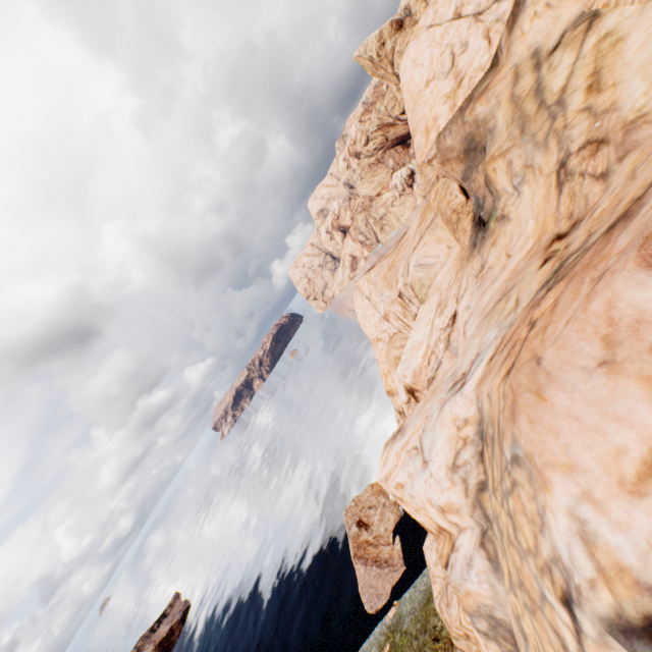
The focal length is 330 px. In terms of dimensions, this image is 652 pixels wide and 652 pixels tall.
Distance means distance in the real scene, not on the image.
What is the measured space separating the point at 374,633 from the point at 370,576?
176 inches

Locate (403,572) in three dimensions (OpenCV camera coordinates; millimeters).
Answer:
(7882, 24881, 32969)

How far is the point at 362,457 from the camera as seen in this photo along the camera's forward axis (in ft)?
173

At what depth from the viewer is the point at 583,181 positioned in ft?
24.3

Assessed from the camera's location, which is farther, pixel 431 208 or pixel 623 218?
pixel 431 208

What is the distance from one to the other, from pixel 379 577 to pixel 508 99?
136ft

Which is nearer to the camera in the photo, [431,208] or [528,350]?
[528,350]

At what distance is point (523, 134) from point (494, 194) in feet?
8.41

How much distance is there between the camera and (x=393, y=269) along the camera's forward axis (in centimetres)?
2675

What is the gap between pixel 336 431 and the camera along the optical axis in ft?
222

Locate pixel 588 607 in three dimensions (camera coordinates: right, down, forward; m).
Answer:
(2.22, 2.39, 2.76)

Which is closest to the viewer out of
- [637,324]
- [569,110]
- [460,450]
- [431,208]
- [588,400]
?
[637,324]

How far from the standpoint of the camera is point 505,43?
40.6 ft

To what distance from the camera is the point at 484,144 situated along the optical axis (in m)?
13.0

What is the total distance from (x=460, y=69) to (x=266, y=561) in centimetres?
7441

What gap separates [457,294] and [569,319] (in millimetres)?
11861

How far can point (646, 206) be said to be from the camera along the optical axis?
3.69 m

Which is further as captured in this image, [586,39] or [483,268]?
[483,268]

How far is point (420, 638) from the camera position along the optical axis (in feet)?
84.4

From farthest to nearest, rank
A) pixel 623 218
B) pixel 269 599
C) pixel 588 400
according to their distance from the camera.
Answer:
pixel 269 599 > pixel 623 218 > pixel 588 400

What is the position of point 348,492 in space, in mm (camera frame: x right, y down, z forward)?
(3527, 25627, 50156)

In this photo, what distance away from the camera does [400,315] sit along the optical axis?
2625 centimetres

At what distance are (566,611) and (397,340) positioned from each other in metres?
29.4
